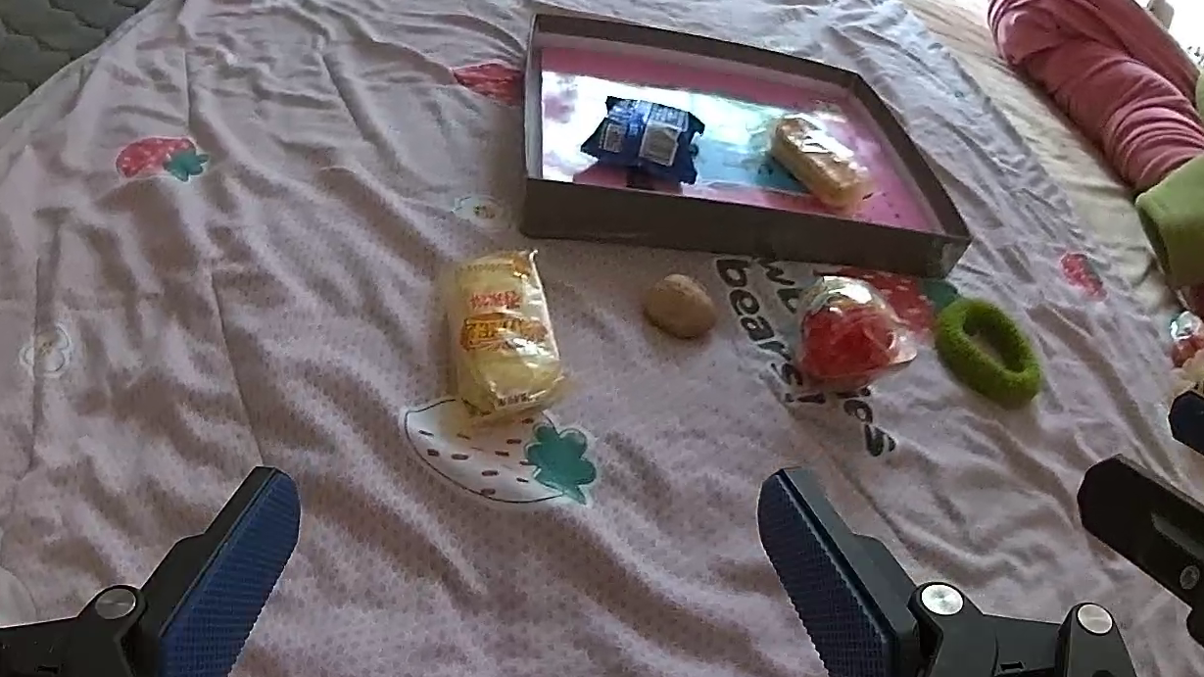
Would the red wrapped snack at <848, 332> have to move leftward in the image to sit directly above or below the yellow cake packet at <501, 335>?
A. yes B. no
A
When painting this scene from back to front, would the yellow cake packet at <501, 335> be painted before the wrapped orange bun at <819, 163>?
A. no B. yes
A
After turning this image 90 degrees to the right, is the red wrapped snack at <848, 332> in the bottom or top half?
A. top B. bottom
B
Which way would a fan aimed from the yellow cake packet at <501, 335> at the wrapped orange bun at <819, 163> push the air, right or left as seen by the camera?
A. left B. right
B
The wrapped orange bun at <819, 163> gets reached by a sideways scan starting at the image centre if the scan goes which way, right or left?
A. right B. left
A
